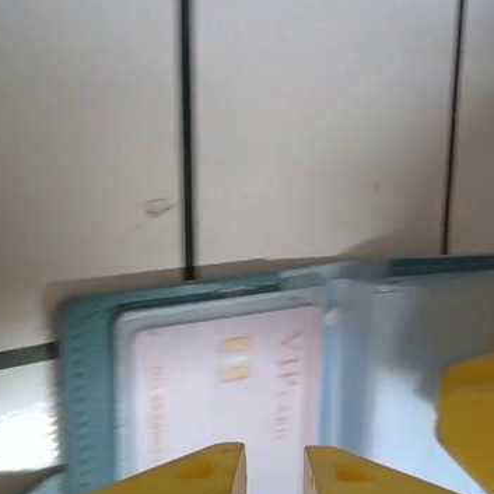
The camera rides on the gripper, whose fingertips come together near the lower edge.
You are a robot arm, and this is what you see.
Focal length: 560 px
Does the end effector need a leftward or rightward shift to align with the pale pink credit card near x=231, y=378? left
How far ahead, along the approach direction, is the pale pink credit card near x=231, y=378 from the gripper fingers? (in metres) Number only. 0.045
